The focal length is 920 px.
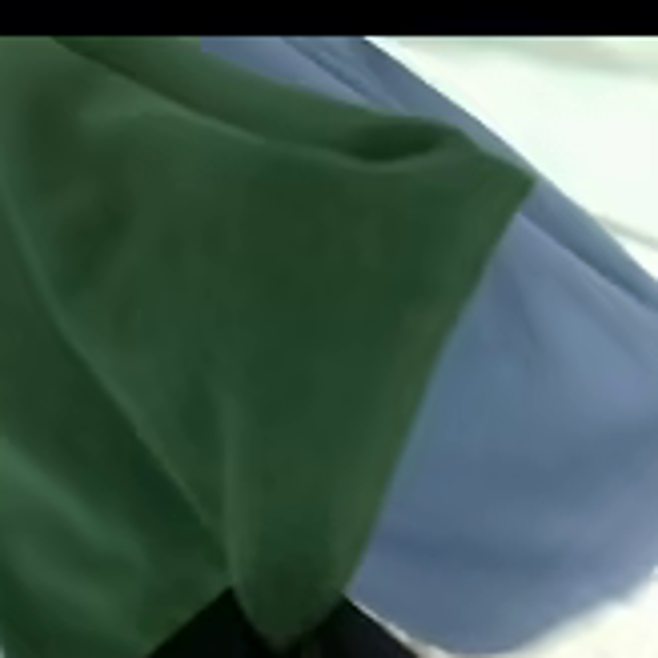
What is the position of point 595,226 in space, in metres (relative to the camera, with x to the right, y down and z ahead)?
(0.106, -0.040, 0.380)

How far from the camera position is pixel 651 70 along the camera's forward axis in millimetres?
367

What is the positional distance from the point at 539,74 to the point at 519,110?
0.014 meters

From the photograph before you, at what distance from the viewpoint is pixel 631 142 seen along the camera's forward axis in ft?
1.226

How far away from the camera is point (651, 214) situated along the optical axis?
1.246 feet

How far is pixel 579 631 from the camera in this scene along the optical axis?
1.413 ft

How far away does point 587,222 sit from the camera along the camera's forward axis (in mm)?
379

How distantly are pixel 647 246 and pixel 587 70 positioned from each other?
7.3cm

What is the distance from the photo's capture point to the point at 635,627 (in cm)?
43.0

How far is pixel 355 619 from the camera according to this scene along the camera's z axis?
16.5cm

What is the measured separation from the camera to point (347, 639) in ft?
0.499

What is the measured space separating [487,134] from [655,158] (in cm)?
6.6

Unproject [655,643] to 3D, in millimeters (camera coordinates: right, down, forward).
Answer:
(154, 148, 432)

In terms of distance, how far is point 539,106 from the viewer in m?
0.371

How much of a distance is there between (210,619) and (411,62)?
0.863 feet

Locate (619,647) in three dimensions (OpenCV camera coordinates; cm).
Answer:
(13.8, 15.1, 43.3)
